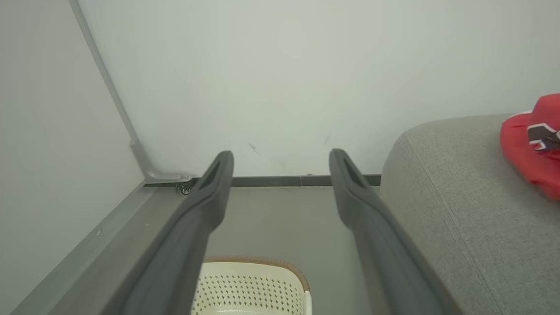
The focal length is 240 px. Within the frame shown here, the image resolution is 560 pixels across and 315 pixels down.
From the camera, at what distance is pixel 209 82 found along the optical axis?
80.2 centimetres

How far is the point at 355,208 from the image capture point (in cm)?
8.4

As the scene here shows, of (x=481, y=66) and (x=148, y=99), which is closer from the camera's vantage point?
(x=481, y=66)

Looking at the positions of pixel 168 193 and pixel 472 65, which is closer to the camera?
pixel 472 65

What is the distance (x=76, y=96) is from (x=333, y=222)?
0.944 meters

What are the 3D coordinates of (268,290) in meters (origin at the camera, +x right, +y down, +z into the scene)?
(-0.025, 0.306, 0.539)

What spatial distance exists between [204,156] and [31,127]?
1.716ft

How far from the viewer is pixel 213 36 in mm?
726

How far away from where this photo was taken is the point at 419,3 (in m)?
0.602

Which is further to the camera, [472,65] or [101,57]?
[101,57]

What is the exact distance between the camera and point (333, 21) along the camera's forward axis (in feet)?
2.149

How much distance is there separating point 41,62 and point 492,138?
43.15 inches

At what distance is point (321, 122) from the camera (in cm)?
80.9

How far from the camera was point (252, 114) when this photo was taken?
0.836 metres

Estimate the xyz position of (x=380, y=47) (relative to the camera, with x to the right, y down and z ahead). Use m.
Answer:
(0.269, -0.293, 0.669)

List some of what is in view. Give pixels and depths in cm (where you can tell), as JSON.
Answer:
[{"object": "clothing", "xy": [549, 150]}, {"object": "seat", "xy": [469, 193], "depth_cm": 31.2}]

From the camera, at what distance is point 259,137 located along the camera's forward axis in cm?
87.8

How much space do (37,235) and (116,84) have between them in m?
0.549
